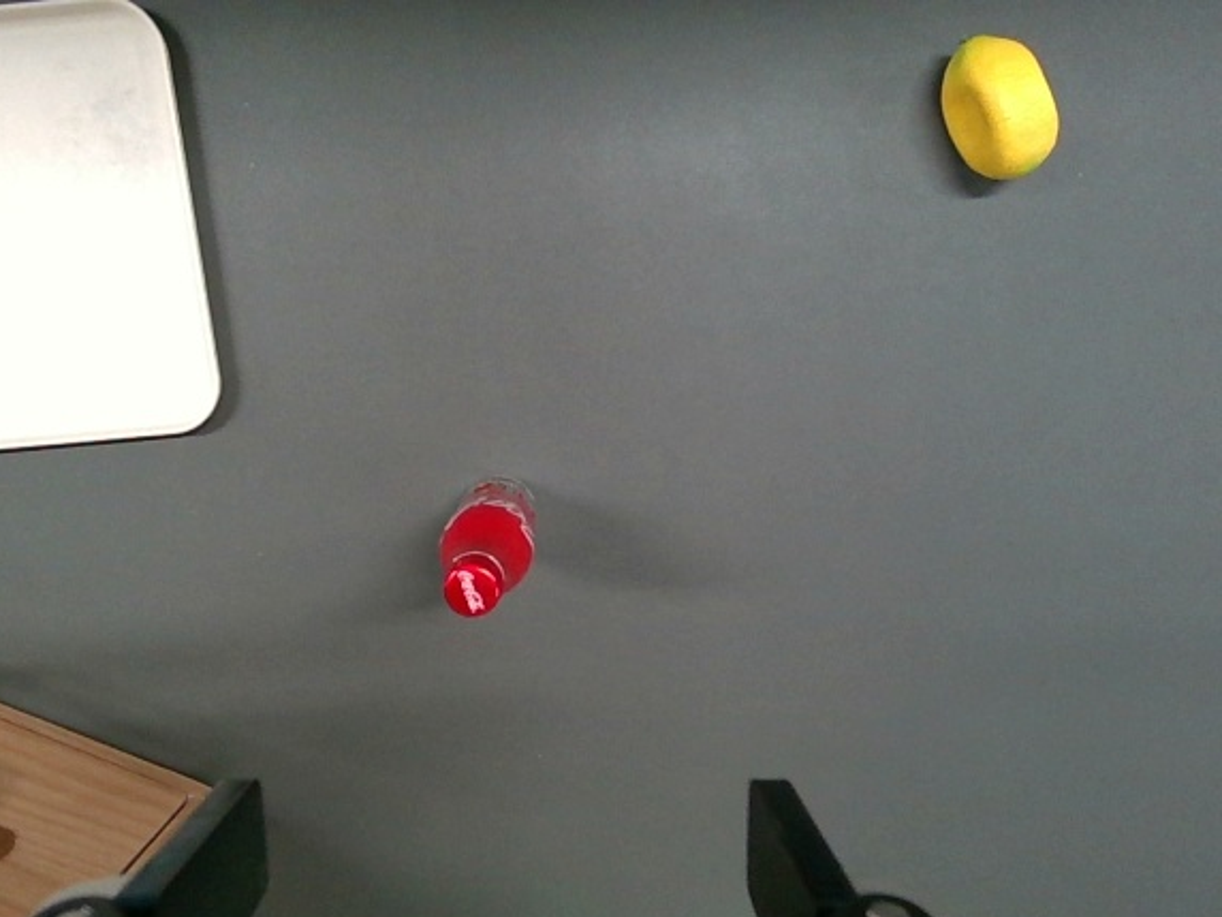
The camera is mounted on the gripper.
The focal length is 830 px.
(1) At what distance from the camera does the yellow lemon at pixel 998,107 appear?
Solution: 18.5 in
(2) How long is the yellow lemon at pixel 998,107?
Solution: 3.3 in
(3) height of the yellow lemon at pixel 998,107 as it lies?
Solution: 2.1 in
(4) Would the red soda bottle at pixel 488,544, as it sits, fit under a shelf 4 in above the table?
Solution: No
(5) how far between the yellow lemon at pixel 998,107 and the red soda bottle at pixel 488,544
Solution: 15.2 in
